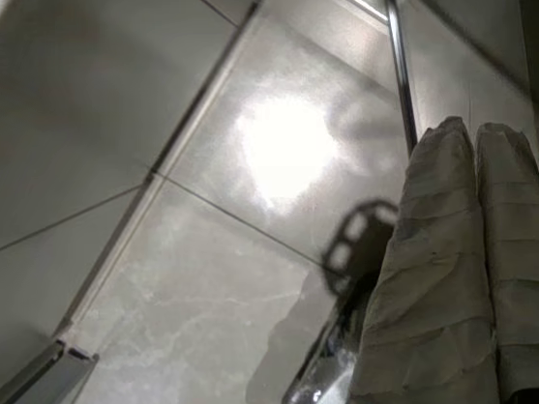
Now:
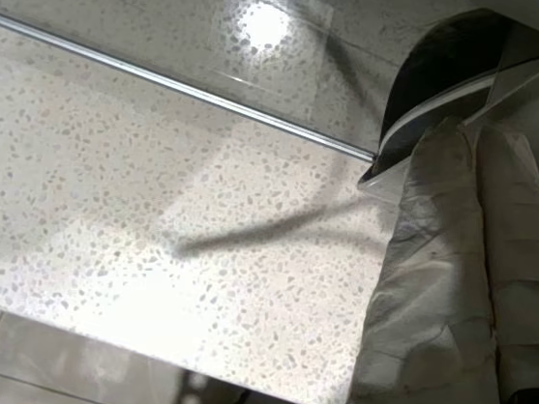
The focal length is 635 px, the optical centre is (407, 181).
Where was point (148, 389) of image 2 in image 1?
[307, 229]
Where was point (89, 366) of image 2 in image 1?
[261, 197]
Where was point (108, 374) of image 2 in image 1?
[276, 208]
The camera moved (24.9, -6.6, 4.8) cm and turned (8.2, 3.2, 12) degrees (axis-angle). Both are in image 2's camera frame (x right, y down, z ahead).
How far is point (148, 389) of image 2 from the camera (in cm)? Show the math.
Match in image 1: (307, 229)
Lens distortion: small
Without the rotation = (307, 229) rotated by (-8.2, -3.2, -12) degrees = (290, 347)
Parallax in x = 290 - 148 = 142 px
Pixels from centre = 290 - 407 = -117 px
Depth = (focal length * move right - pixels from centre * move ahead) / parallax = (635 * 24.9 - (-117) * 4.8) / 142 = (15811.5 - (-561.6)) / 142 = 16373.1 / 142 = 115.3 cm
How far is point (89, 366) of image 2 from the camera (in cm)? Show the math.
Match in image 1: (261, 197)
Lens distortion: small
Without the rotation = (261, 197) rotated by (-8.2, -3.2, -12) degrees = (237, 324)
Parallax in x = 237 - 89 = 148 px
Pixels from centre = 237 - 407 = -170 px
Depth = (focal length * move right - pixels from centre * move ahead) / parallax = (635 * 24.9 - (-170) * 4.8) / 148 = (15811.5 - (-816)) / 148 = 16627.5 / 148 = 112.3 cm
